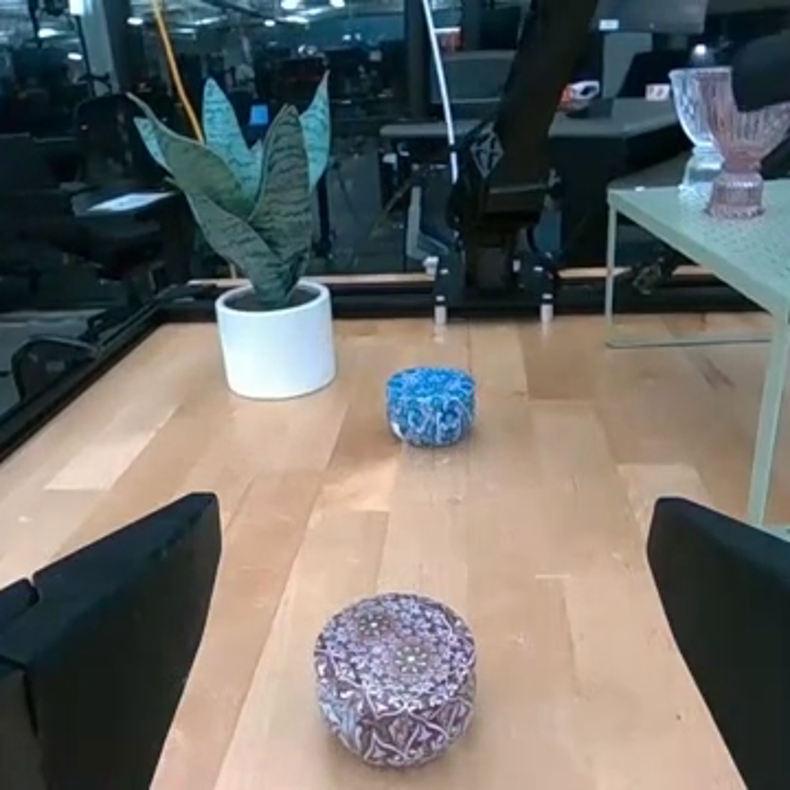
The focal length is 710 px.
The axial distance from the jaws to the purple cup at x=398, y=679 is 0.115 meters.
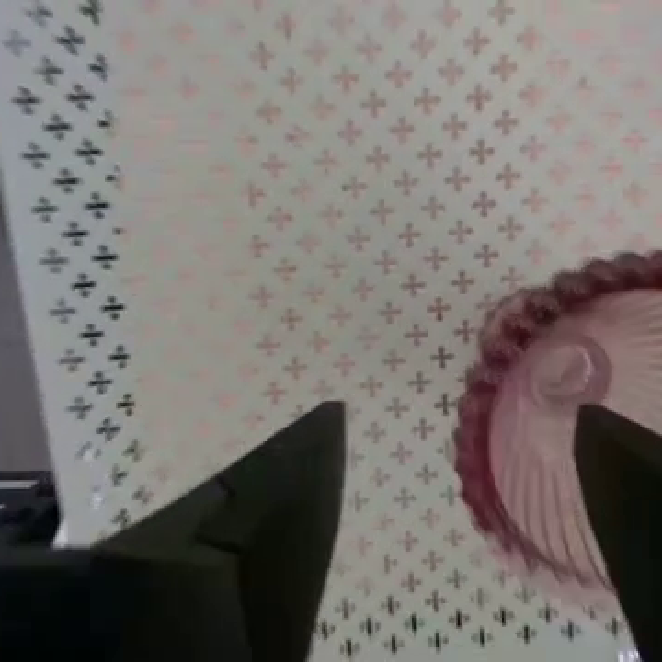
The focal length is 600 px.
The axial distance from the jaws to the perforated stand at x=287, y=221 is 0.090 meters.
